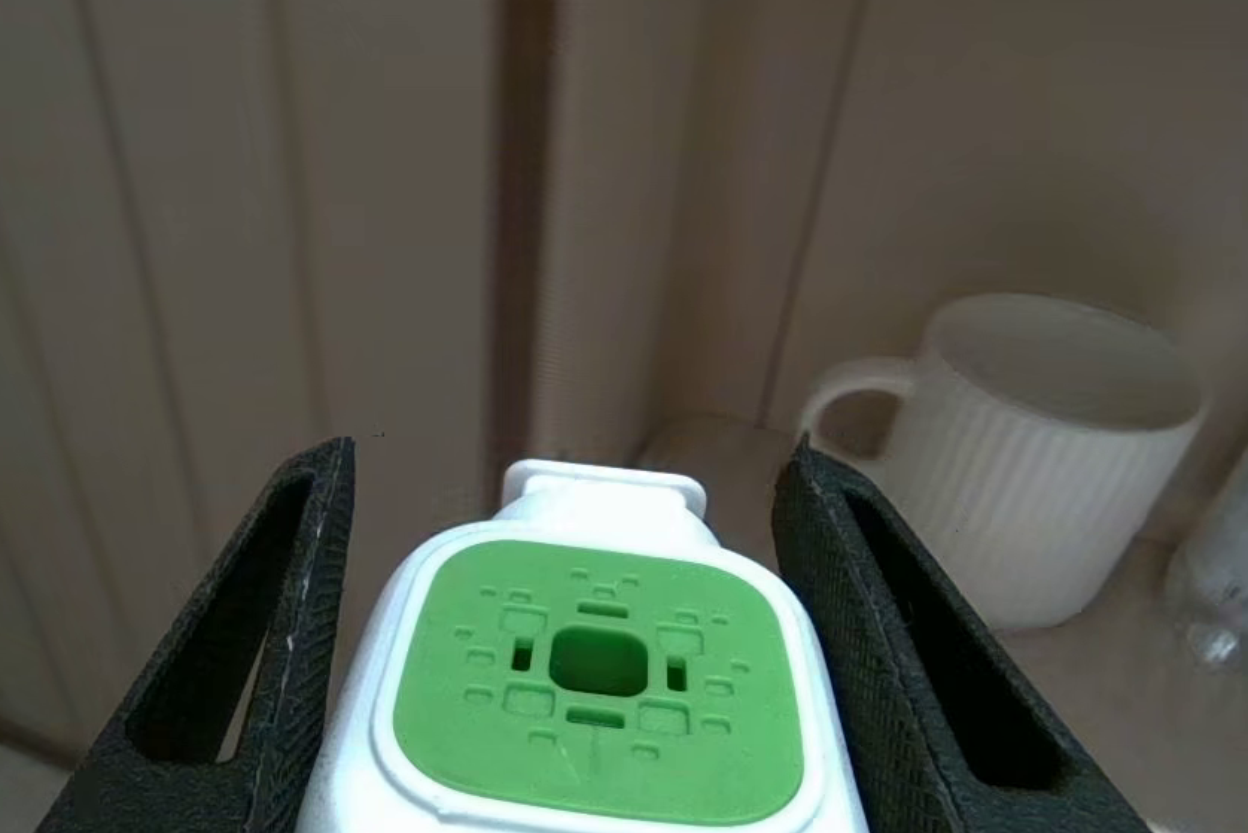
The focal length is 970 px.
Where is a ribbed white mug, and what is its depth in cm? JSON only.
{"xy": [986, 498], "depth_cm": 32.7}
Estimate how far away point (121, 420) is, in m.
0.707
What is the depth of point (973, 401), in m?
0.316
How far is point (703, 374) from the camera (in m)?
0.437
